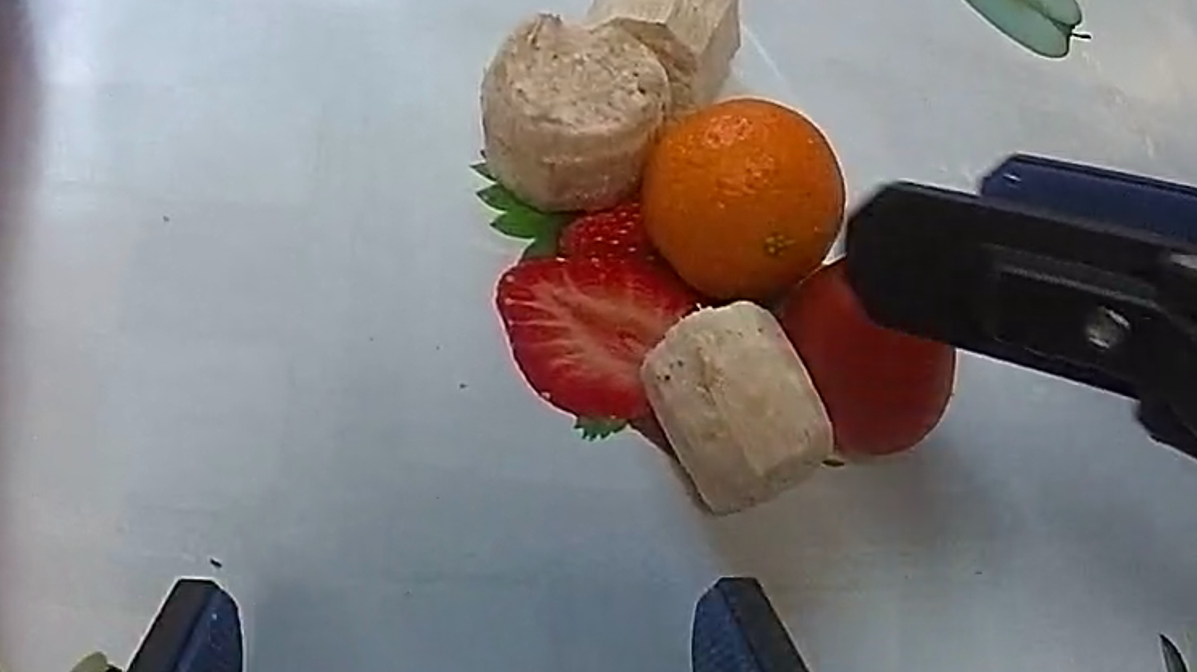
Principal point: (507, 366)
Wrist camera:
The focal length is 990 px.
Input: Where would the pale cylindrical banana chunk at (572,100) be in the camera's coordinate system (x right, y up, z backward)? Give x, y, z in metres.
Output: (0.018, 0.042, -0.167)
